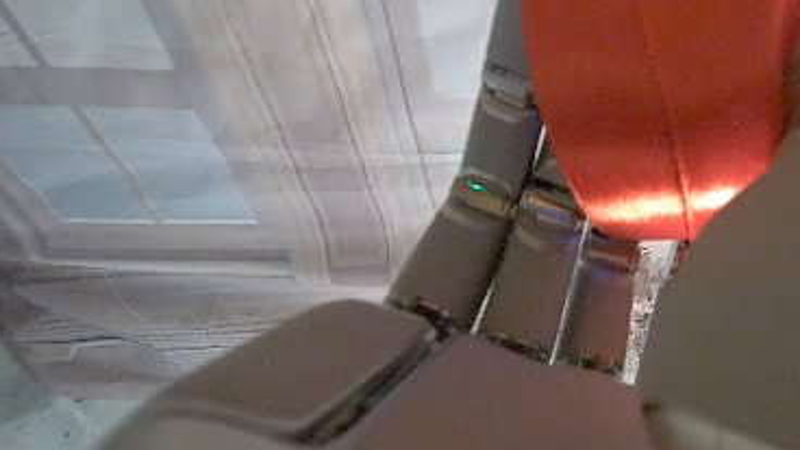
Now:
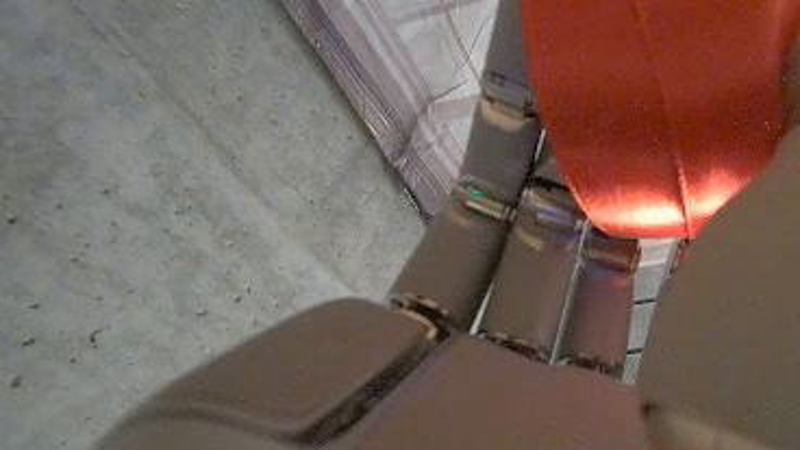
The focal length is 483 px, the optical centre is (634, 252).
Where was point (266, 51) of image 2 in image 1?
out of view
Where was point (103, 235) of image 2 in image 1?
out of view
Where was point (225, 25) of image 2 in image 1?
out of view
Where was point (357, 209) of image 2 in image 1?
out of view
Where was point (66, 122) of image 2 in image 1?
out of view
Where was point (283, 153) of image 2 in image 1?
out of view
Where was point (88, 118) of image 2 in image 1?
out of view
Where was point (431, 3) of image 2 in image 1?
out of view
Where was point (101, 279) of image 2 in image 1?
out of view
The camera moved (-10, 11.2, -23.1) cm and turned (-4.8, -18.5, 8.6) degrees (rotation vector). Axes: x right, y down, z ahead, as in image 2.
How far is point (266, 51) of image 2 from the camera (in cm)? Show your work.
Match in image 1: out of view, so can't triangulate
Estimated depth: about 65.5 cm
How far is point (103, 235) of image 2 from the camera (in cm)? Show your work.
Match in image 1: out of view, so can't triangulate
Estimated depth: about 45.7 cm
